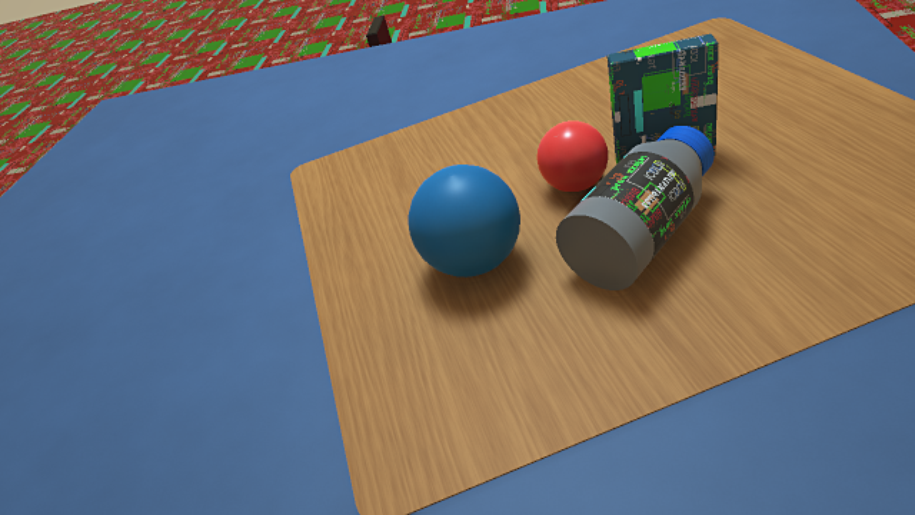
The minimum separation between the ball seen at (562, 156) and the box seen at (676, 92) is 0.6 cm.
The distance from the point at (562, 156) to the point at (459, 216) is 8.2 cm.
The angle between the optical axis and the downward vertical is 52 deg.
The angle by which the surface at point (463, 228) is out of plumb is 28 deg.
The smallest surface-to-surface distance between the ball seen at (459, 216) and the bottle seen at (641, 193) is 2.0 cm.
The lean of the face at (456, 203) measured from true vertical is 53 deg.
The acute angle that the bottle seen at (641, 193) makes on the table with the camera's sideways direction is 50 deg.
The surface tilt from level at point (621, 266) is 90 deg.
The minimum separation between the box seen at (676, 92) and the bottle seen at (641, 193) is 1.2 cm.
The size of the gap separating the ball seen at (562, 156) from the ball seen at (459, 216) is 3.4 cm.
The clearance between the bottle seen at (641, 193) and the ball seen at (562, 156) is 1.5 cm.
